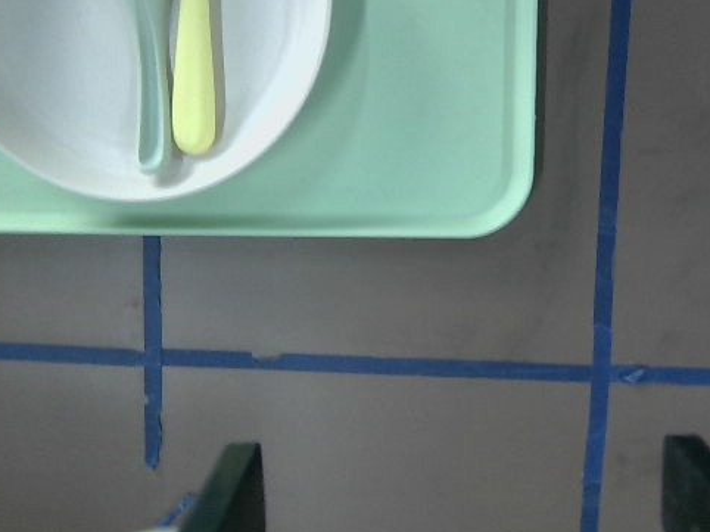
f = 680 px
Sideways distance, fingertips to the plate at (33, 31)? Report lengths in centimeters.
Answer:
left: 20.8 cm
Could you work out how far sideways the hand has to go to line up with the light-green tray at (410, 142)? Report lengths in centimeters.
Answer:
left: 1.3 cm
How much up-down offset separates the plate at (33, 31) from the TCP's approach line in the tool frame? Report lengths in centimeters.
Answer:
up: 13.0 cm
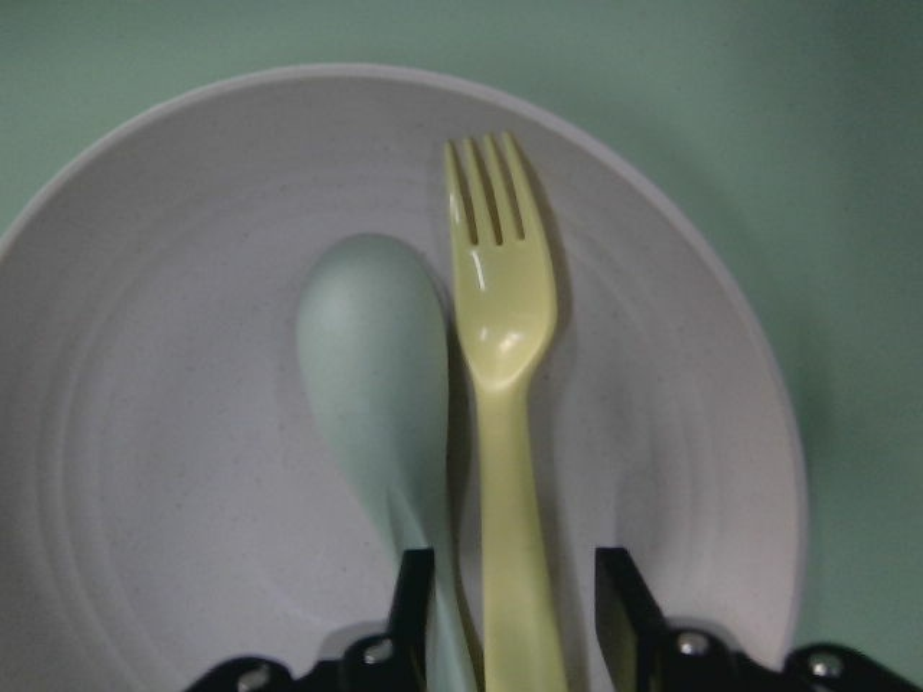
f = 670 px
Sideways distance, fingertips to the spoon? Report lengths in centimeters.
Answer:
left: 3.3 cm
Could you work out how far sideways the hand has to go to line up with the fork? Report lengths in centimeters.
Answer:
left: 0.3 cm
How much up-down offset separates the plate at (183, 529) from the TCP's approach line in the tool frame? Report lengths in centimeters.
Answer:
up: 0.8 cm
